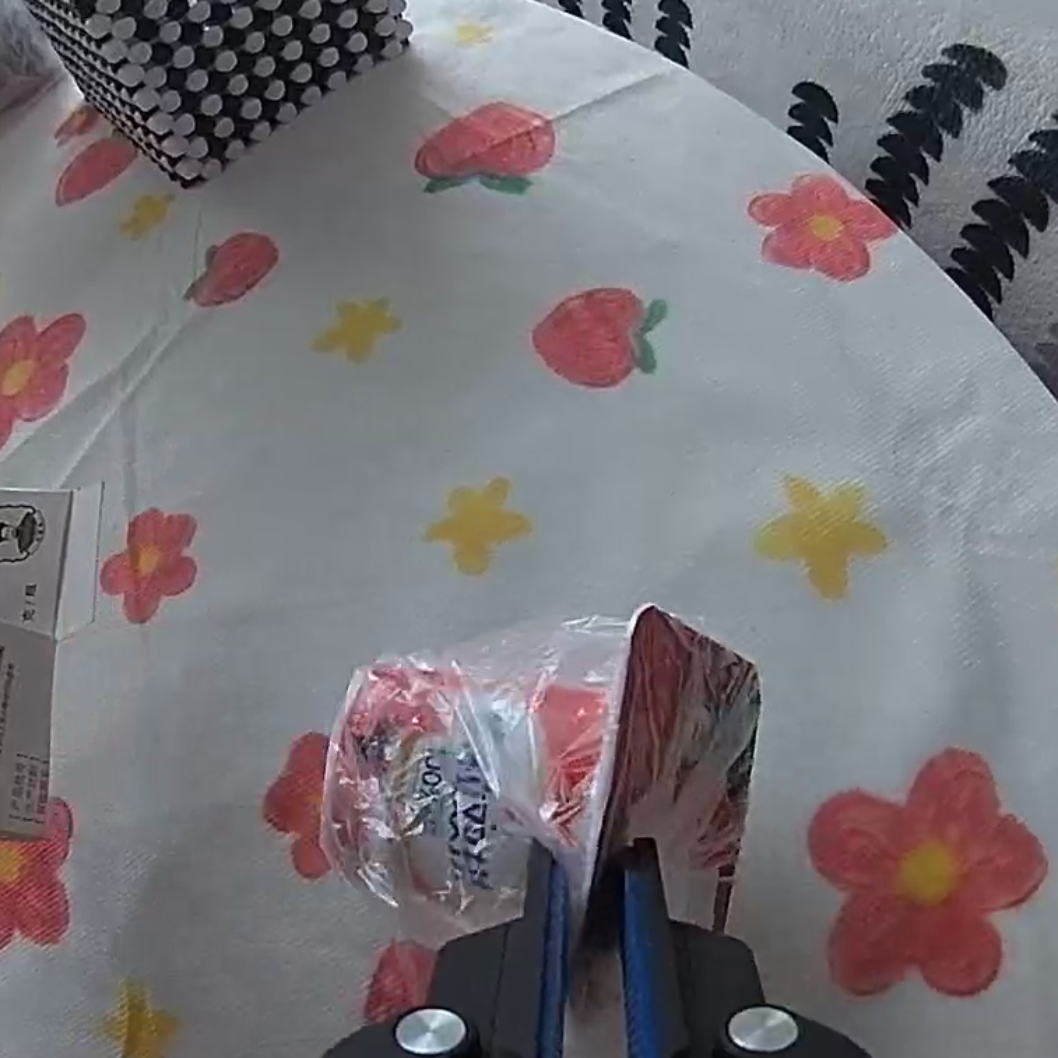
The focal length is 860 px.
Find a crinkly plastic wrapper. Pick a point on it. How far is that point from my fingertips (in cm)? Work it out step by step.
Where the fingertips would meet: at (597, 888), depth ≈ 12.9 cm
Crinkly plastic wrapper: at (579, 738), depth ≈ 11.8 cm
Forward = object depth - fingertip depth = 11.8 - 12.9 = -1.1 cm
Right of the fingertips ≈ -0.3 cm
Down from the fingertips ≈ -2.4 cm
Distance = sqrt(forward^2 + right^2 + down^2) = sqrt((-1.1)^2 + (-0.3)^2 + (-2.4)^2) = 2.7 cm
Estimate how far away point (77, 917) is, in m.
0.193
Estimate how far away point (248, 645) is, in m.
0.210
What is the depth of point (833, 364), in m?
0.213
